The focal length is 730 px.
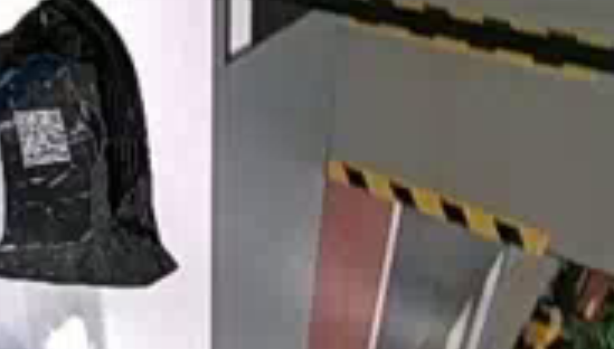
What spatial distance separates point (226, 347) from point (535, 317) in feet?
27.625

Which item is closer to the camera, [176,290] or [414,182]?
[176,290]

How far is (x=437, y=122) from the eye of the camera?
257.3cm

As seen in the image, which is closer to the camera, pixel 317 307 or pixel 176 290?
pixel 176 290

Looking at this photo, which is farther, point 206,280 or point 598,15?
point 598,15

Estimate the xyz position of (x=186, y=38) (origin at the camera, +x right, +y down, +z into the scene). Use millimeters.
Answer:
(-86, -97, 511)

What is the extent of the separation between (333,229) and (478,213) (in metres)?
0.730

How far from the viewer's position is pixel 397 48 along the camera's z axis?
253.5 cm

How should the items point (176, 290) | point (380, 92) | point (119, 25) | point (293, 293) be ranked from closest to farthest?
1. point (119, 25)
2. point (176, 290)
3. point (380, 92)
4. point (293, 293)

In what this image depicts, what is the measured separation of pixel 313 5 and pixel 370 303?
256.4cm

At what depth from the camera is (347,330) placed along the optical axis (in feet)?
12.605

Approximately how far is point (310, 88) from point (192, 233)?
1962 millimetres

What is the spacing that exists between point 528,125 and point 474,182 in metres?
0.277

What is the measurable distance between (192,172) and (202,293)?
0.137 meters

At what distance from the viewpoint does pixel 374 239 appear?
3713 mm

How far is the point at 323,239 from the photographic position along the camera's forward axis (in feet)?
10.270

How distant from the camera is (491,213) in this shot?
261.5cm

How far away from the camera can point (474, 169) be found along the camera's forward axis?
2581 millimetres

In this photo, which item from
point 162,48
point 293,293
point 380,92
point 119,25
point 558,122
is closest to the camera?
point 119,25

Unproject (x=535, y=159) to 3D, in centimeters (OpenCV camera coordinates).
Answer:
(68.8, -4.6, 246.6)

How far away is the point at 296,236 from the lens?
2866mm

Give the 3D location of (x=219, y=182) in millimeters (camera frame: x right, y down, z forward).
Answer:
(-271, 25, 2211)

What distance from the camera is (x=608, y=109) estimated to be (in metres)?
2.293
